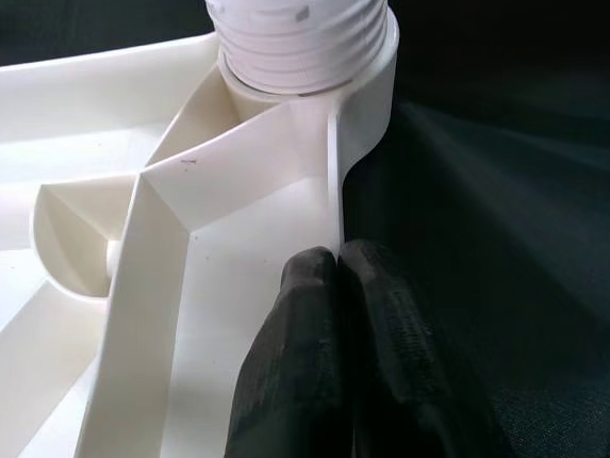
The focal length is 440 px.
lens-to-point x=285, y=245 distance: 14.5 cm.
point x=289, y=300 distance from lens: 7.0 cm.
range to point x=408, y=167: 14.7 cm.
